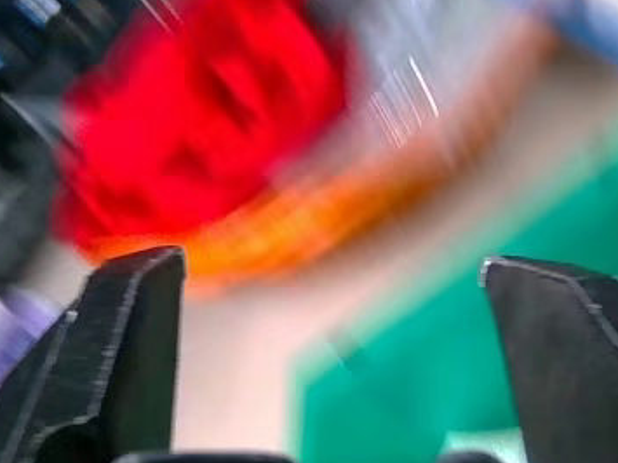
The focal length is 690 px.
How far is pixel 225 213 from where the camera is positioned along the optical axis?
1.012ft

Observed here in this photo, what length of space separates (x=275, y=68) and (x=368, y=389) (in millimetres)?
160

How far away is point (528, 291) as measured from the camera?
0.098 m

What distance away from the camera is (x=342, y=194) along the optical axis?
26.6 centimetres

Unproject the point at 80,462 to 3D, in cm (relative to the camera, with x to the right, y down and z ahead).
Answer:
(-2.2, 2.2, 6.6)

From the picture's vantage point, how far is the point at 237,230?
30.1 cm

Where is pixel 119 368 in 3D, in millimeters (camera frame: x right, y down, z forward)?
(-19, 14, 69)

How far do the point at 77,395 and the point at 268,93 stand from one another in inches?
9.93

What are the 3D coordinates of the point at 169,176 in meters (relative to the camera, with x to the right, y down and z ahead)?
(-0.066, -0.026, 0.328)

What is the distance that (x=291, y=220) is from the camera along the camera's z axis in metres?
0.280

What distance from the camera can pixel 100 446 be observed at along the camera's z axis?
0.065 m

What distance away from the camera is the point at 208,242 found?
313 mm

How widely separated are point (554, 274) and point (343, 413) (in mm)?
121

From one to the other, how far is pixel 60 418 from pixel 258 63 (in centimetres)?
26.5

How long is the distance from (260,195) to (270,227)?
0.73 inches

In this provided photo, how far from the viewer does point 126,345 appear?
73mm

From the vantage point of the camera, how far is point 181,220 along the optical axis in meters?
0.324
